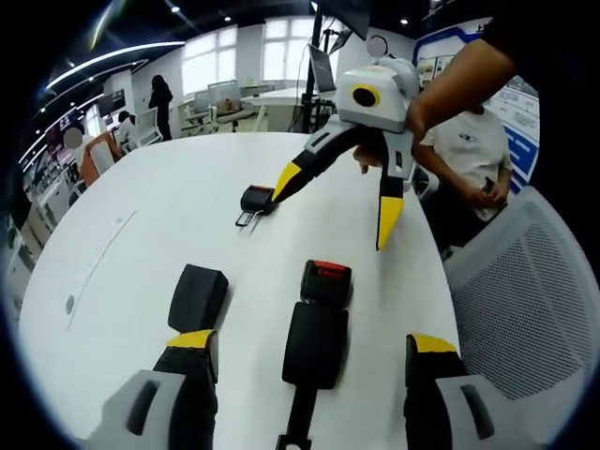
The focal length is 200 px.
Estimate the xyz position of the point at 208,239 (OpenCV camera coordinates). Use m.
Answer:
(-0.144, -0.003, 0.260)

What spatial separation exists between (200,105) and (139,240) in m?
3.773

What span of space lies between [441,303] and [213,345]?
0.258 meters

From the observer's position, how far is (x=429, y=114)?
0.713 feet

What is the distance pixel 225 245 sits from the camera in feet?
0.839

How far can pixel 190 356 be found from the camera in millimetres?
69

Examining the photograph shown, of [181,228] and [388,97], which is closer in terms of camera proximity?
[388,97]

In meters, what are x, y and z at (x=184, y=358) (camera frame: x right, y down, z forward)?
(-0.057, 0.054, 0.066)

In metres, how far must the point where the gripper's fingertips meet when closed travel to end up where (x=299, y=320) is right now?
0.049

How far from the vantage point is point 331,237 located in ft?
0.920

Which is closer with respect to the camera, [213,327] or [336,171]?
[213,327]

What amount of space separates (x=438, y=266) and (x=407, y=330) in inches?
4.90

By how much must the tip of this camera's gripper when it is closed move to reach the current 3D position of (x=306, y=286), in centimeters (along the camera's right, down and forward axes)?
(-0.7, -1.4, 8.0)

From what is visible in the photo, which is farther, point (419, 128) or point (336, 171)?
point (336, 171)

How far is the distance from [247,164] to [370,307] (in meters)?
0.397

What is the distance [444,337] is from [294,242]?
233mm

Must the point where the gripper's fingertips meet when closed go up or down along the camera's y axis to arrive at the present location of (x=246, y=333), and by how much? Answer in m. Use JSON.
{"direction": "down", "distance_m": 0.034}

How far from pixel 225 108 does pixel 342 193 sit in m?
3.103

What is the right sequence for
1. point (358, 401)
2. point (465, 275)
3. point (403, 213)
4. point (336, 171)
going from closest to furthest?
point (358, 401), point (465, 275), point (403, 213), point (336, 171)

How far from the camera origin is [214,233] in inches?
10.56

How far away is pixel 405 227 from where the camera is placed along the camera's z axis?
0.310 metres

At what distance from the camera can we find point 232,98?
2.436m

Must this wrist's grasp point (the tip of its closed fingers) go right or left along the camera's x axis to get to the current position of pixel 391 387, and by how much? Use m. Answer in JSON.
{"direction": "right", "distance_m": 0.076}

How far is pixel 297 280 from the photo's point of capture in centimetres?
22.7

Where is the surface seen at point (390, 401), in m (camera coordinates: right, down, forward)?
(0.078, 0.154, 0.133)

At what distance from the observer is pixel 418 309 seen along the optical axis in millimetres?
206

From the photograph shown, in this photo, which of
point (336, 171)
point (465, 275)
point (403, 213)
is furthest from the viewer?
point (336, 171)
